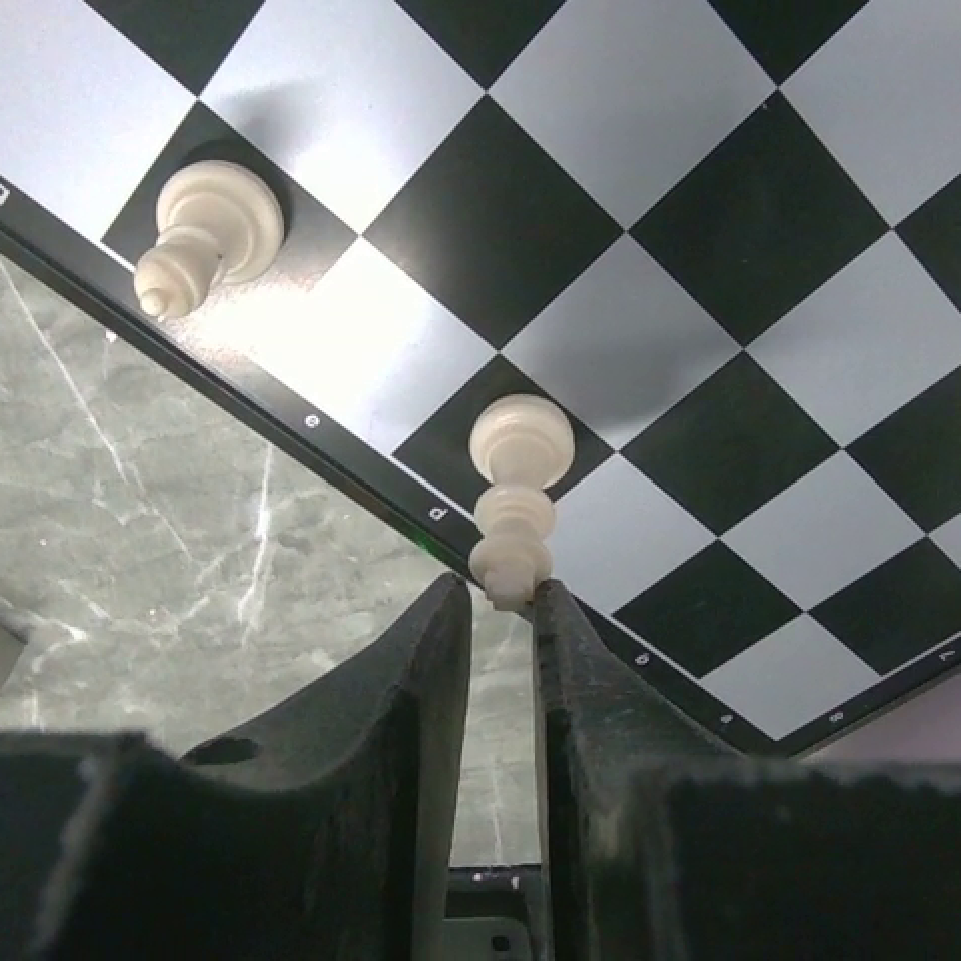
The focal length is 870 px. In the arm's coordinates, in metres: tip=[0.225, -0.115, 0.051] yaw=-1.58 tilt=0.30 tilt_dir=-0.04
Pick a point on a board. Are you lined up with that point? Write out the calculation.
Board: pixel (891, 301)
Where the gripper would land: (506, 485)
Offset right in the image: about 0.069 m
Offset up in the image: about 0.041 m
Image right, in the arm's axes = (cos(yaw), sin(yaw)) = (cos(-1.58), sin(-1.58)) = (-0.009, -1.000)
Image up, in the arm's axes = (-sin(yaw), cos(yaw)) = (1.000, -0.009)
Move = offset right * image right + offset up * image up = 0.069 * (-0.009, -1.000) + 0.041 * (1.000, -0.009) = (0.040, -0.069) m
Target = tip + move = (0.225, -0.115) + (0.040, -0.069) = (0.265, -0.184) m
Distance to move = sqrt(0.040^2 + (-0.069)^2) = 0.080 m
Lined up (within 0.02 m)? 0.080 >= 0.02, so no
